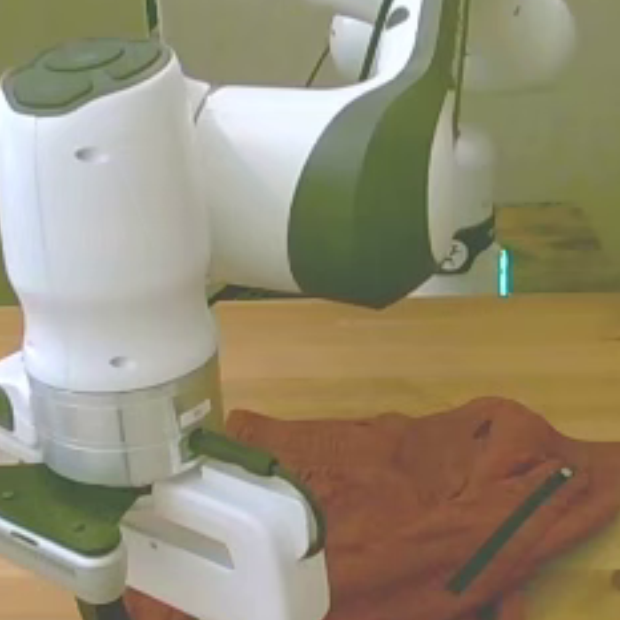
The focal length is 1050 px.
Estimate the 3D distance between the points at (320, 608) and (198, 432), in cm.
9.8
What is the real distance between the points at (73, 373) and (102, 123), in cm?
10.5
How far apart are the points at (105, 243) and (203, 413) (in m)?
0.094
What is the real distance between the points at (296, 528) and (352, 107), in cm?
18.3
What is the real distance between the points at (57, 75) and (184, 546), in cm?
21.0
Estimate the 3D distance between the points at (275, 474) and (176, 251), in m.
0.101
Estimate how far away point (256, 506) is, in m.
0.446
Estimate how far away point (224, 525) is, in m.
0.451
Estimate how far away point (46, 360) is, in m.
0.443
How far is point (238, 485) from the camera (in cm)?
45.7
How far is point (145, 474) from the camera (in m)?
0.458
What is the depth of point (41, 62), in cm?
41.5
